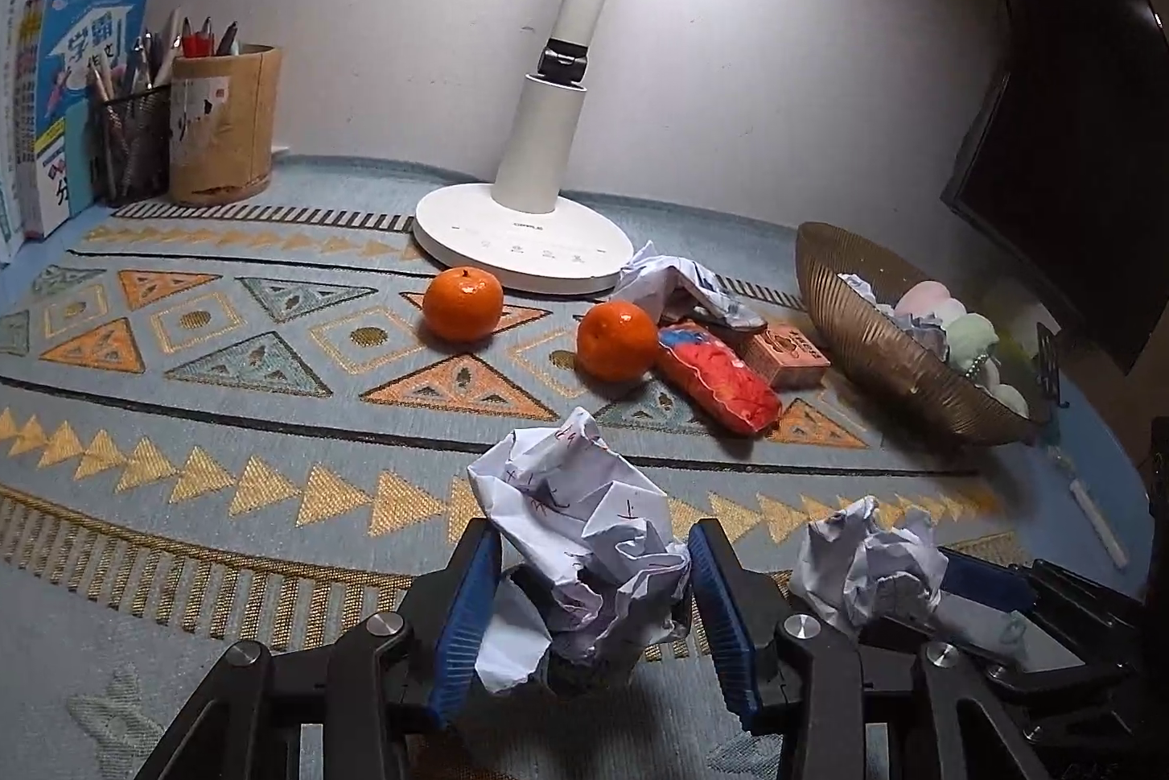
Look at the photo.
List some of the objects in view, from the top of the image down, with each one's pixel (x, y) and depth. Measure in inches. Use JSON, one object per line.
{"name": "wooden pen holder", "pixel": [223, 108], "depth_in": 9.1}
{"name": "pastel egg", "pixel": [923, 298], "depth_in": 12.6}
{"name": "pastel egg", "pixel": [969, 336], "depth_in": 10.5}
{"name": "brown woven basket", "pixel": [872, 351], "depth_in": 10.8}
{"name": "small orange box", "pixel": [782, 355], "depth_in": 11.3}
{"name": "red snack packet", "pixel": [692, 359], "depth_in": 9.8}

